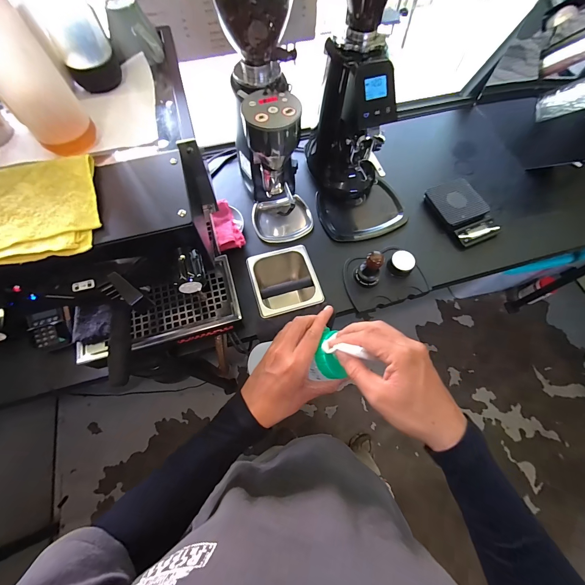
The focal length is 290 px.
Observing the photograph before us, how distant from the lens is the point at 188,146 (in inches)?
15.59

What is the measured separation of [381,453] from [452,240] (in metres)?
1.033

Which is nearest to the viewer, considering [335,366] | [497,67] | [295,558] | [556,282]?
[295,558]

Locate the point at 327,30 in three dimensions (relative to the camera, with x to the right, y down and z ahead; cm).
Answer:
(8.6, -63.9, 69.7)

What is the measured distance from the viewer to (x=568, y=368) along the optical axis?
5.073 feet

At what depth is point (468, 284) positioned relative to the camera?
1663 mm

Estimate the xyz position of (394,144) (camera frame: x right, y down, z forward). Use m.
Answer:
(0.357, -0.515, 0.995)

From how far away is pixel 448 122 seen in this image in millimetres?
1040

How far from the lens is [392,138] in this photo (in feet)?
3.305

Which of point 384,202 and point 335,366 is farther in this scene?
point 384,202

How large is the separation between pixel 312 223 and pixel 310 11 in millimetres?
477

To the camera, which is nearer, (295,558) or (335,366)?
(295,558)

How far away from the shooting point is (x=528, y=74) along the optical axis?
806 millimetres

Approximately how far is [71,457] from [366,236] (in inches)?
64.48

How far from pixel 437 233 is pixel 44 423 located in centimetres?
207.5

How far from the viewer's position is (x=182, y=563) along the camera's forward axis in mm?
203

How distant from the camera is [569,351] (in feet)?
5.180

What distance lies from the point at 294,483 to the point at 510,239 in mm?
893

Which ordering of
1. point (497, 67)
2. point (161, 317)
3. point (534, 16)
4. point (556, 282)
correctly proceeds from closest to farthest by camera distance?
point (161, 317) → point (534, 16) → point (497, 67) → point (556, 282)

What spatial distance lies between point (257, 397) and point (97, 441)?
1480 millimetres

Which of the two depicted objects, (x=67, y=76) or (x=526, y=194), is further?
(x=526, y=194)

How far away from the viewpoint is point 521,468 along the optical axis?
1363 mm

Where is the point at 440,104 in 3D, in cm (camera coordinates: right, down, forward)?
(54.4, -68.8, 104.7)
